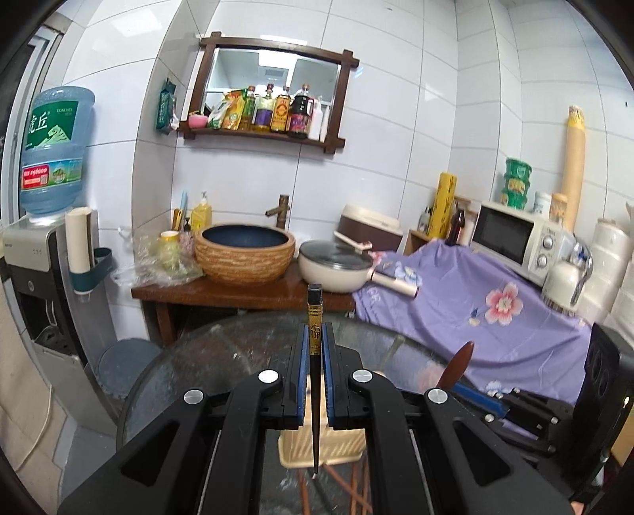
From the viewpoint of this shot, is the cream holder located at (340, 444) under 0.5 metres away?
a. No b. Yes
b
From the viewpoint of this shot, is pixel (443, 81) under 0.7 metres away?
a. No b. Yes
a
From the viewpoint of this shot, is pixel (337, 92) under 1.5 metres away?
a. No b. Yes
b
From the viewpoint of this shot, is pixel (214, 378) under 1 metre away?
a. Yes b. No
a
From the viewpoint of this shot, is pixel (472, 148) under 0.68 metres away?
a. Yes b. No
b
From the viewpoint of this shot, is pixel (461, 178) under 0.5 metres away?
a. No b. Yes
a
